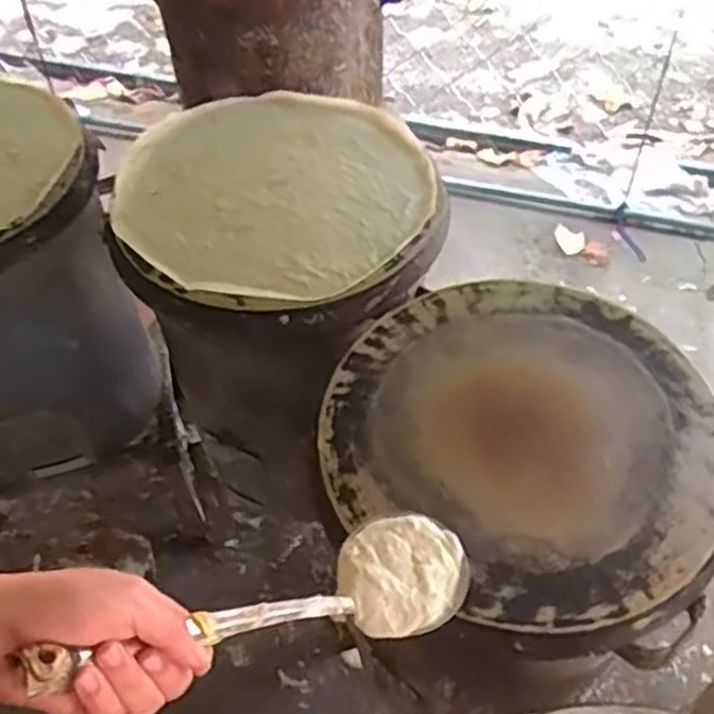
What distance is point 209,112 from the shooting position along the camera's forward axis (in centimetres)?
108.3

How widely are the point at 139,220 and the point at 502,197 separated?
4.743 feet

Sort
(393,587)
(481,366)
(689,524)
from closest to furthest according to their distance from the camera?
(393,587)
(689,524)
(481,366)

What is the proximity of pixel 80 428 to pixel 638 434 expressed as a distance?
0.891m

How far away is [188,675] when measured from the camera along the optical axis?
1.322ft

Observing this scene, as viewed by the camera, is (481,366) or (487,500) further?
(481,366)

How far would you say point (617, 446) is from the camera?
0.754 meters

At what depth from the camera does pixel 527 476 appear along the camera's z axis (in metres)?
0.725

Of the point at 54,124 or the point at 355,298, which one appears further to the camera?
the point at 54,124

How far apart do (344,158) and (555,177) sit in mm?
1437

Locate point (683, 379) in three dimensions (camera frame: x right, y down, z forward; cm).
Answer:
(33.5, 2.3, 80.3)

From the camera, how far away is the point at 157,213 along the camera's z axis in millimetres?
961

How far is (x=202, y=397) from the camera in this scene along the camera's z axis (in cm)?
107.6

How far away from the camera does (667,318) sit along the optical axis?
1974 mm

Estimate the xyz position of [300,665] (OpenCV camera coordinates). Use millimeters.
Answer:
(-103, 562, 1423)

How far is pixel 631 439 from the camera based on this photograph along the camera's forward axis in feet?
2.488

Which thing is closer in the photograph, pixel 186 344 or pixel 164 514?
pixel 186 344

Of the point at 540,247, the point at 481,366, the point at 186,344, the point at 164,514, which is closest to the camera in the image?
the point at 481,366

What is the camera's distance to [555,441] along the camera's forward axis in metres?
0.756

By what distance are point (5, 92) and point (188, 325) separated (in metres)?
0.409

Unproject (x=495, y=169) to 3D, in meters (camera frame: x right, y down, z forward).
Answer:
(0.404, -0.541, 2.339)

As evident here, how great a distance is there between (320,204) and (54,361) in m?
0.435

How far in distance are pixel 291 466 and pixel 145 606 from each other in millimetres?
732
